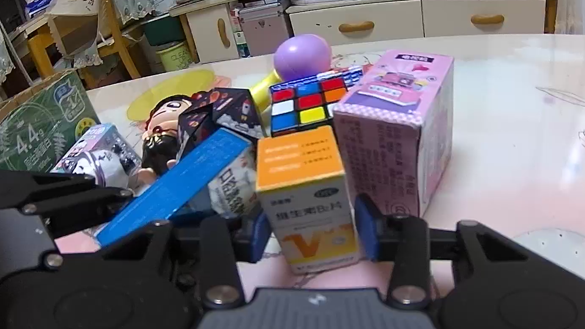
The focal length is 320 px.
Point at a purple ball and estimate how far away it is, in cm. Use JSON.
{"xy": [302, 55], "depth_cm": 21.6}
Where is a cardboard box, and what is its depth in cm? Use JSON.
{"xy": [302, 197], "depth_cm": 9.9}
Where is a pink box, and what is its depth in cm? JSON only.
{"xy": [394, 120], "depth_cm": 12.1}
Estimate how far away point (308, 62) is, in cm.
21.6
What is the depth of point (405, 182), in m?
0.137
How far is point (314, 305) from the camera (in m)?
0.052
